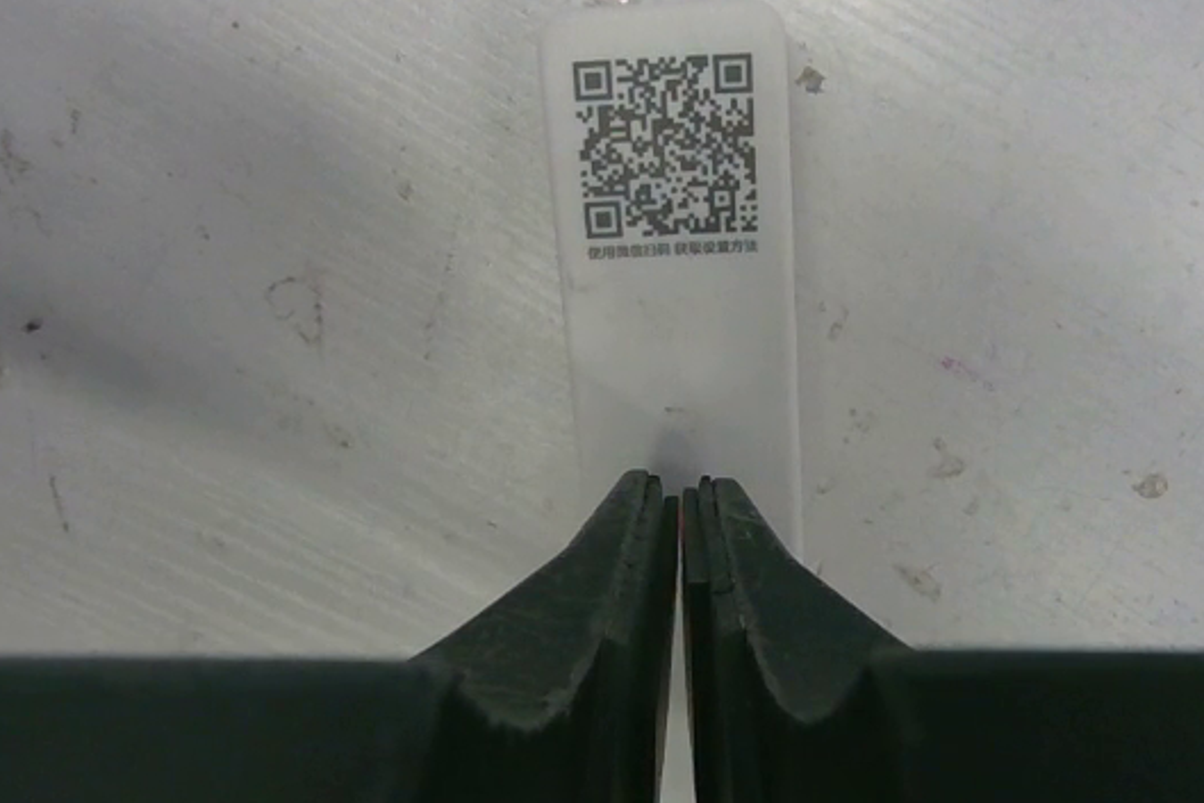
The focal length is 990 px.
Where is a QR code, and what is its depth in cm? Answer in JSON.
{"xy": [665, 108], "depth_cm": 13.9}
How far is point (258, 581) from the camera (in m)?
0.19
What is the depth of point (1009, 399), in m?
0.17
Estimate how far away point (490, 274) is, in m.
0.17
